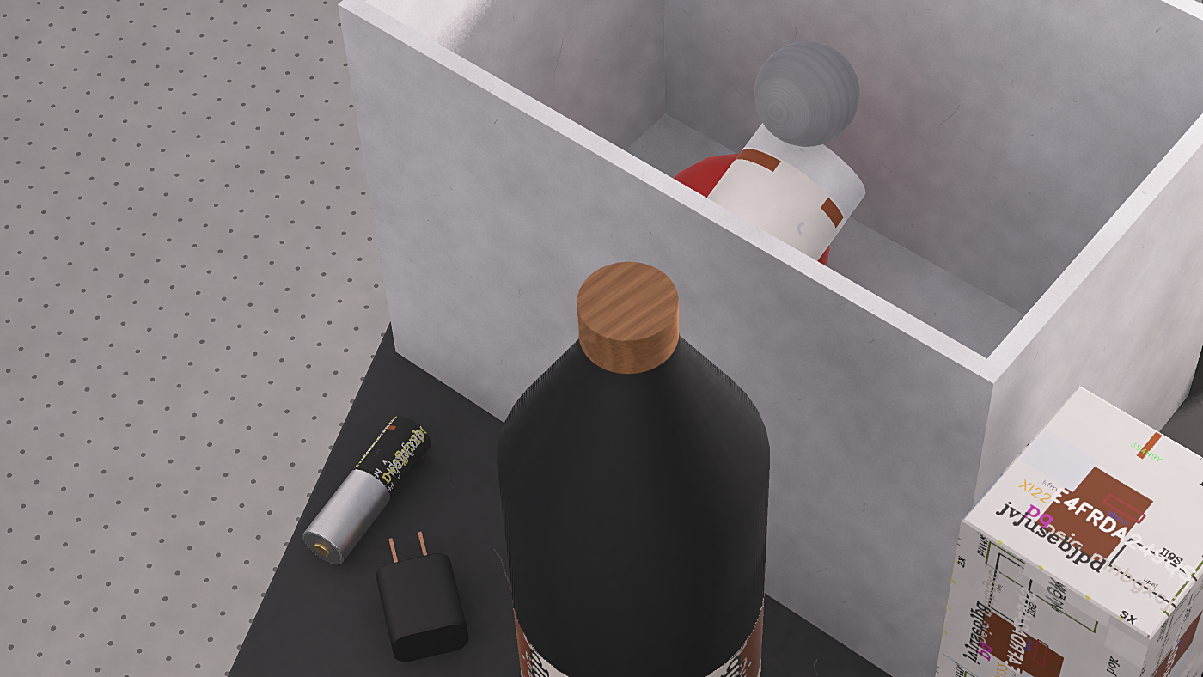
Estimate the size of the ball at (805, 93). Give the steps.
Physical size ≈ 4.1 cm
Edge pixels: (763, 122), (850, 65)
Size in the image = √((850 - 763)² + (122 - 65)²) = 104 px
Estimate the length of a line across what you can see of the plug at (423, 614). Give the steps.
Physical size ≈ 4.1 cm
Edge pixels: (411, 559), (433, 655)
Size in the image = √((433 - 411)² + (655 - 559)²) = 98 px
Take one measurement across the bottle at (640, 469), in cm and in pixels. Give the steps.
Physical size ≈ 8.6 cm
Edge pixels: (497, 469), (769, 469)
Size in the image = 769 - 497 = 272 px
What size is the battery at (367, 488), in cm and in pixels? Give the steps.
Physical size ≈ 7.4 cm
Edge pixels: (317, 555), (417, 424)
Size in the image = √((417 - 317)² + (555 - 424)²) = 165 px
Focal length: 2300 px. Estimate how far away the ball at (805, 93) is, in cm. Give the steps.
Distance from the camera = focal length × physical size / size in the image = 2300 × 4.1 / 104 = 90.7 cm
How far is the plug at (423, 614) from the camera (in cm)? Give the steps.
Distance from the camera = focal length × physical size / size in the image = 2300 × 4.1 / 98 = 96.2 cm
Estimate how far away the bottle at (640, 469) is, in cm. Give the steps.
Distance from the camera = focal length × physical size / size in the image = 2300 × 8.6 / 272 = 72.7 cm
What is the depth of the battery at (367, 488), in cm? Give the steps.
Distance from the camera = focal length × physical size / size in the image = 2300 × 7.4 / 165 = 103.2 cm
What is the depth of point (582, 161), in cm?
84.6
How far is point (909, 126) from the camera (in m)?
1.026
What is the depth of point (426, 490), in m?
1.014
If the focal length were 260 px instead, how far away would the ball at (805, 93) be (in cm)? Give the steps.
Distance from the camera = focal length × physical size / size in the image = 260 × 4.1 / 104 = 10.2 cm
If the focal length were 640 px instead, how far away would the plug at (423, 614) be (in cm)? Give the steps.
Distance from the camera = focal length × physical size / size in the image = 640 × 4.1 / 98 = 26.8 cm
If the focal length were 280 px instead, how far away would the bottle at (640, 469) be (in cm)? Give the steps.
Distance from the camera = focal length × physical size / size in the image = 280 × 8.6 / 272 = 8.9 cm
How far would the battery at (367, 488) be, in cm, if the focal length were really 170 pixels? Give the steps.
Distance from the camera = focal length × physical size / size in the image = 170 × 7.4 / 165 = 7.6 cm
